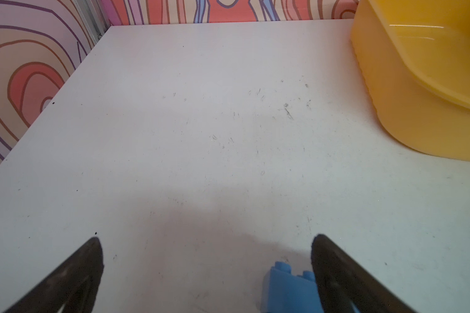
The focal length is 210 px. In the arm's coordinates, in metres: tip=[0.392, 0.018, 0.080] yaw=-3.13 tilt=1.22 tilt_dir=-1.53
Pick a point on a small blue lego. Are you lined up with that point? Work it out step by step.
Small blue lego: at (288, 293)
Spot straight below the gripper: (210, 282)
Error right in the picture ≈ 0.043 m
Error up in the picture ≈ -0.010 m
Picture right, in the arm's axes = (cos(yaw), sin(yaw)) = (cos(-3.13), sin(-3.13)) = (-1.000, -0.012)
Picture up, in the arm's axes = (-sin(yaw), cos(yaw)) = (0.012, -1.000)
Move = error right × picture right + error up × picture up = 0.043 × (-1.000, -0.012) + (-0.010) × (0.012, -1.000) = (-0.043, 0.009) m
Target = tip + move = (0.392, 0.018) + (-0.043, 0.009) = (0.349, 0.027) m
Distance to move = √((-0.043)² + 0.009²) = 0.044 m
Lined up (within 0.02 m)? 0.044 ≥ 0.02, so no
